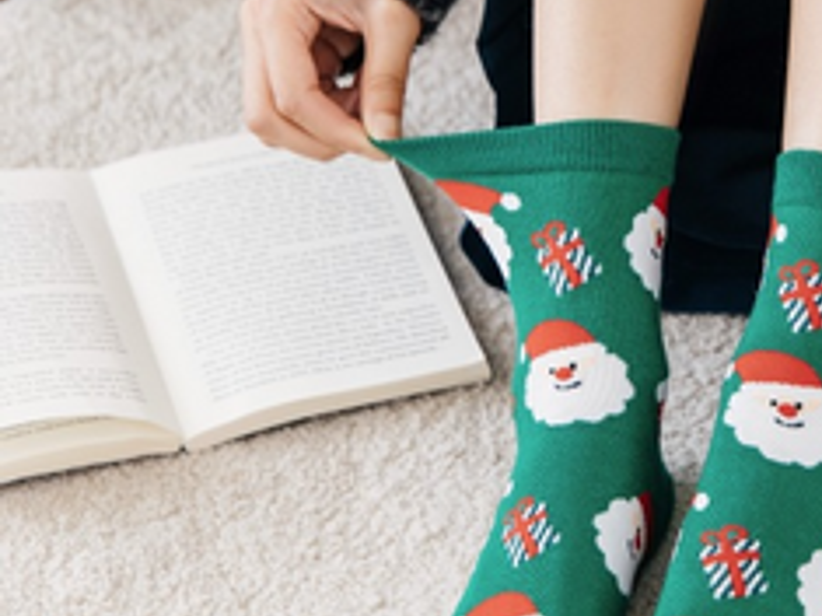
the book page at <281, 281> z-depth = 1.59m
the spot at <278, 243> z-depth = 1.61m
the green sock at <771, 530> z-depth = 1.36m
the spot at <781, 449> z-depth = 1.38m
